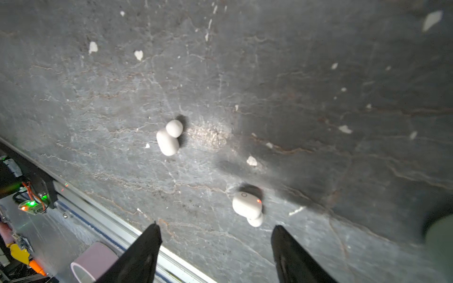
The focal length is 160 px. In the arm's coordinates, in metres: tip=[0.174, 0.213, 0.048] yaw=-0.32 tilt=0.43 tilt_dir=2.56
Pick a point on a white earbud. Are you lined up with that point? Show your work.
White earbud: pixel (247, 205)
Where the gripper would land: (231, 199)
Error right in the picture ≈ 0.013 m
Error up in the picture ≈ 0.002 m
Picture right, in the arm's axes = (cos(yaw), sin(yaw)) = (cos(-0.32), sin(-0.32)) = (0.949, -0.315)
Picture up, in the arm's axes = (-sin(yaw), cos(yaw)) = (0.315, 0.949)
Move = error right * picture right + error up * picture up = 0.013 * (0.949, -0.315) + 0.002 * (0.315, 0.949) = (0.013, -0.002) m
New position = tip + move = (0.174, 0.213) + (0.013, -0.002) = (0.187, 0.211) m
Distance to move = sqrt(0.013^2 + (-0.002)^2) = 0.013 m
Lined up (within 0.02 m)? 0.013 < 0.02, so yes
